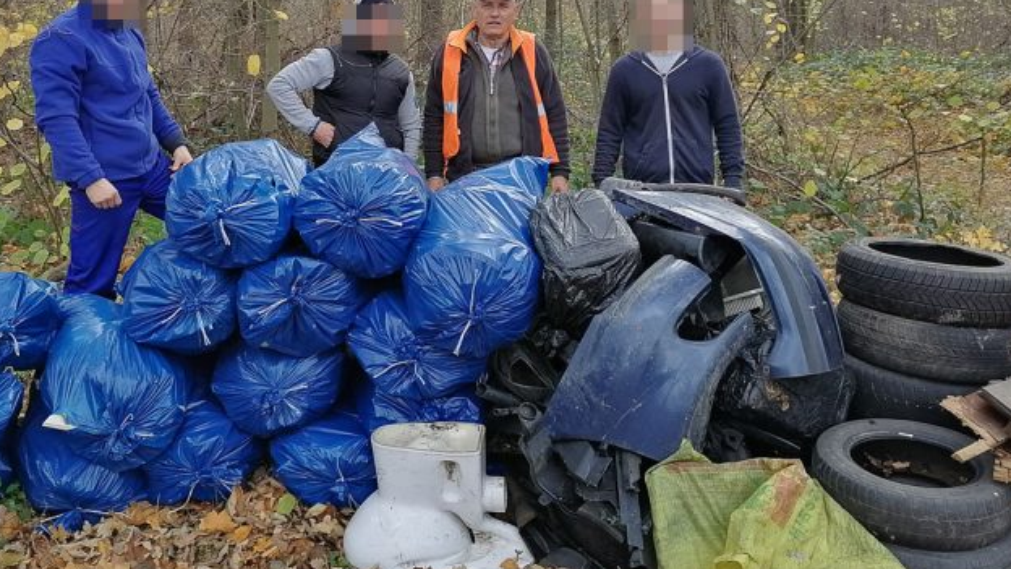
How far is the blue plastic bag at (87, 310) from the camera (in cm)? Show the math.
Opposite edges: (59, 306), (121, 309)
Real size ≈ 25.1 cm
Apparent size = √((121 - 59)² + (309 - 306)²) = 62 px
Focal length ≈ 940 px
Depth = focal length · real size / apparent size = 940 · 25.1 / 62 = 380.5 cm
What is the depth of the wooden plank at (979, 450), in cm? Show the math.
Opposite edges: (956, 461), (1000, 441)
Real size ≈ 15.0 cm
Apparent size = √((1000 - 956)² + (461 - 441)²) = 48 px
Depth = focal length · real size / apparent size = 940 · 15.0 / 48 = 293.8 cm
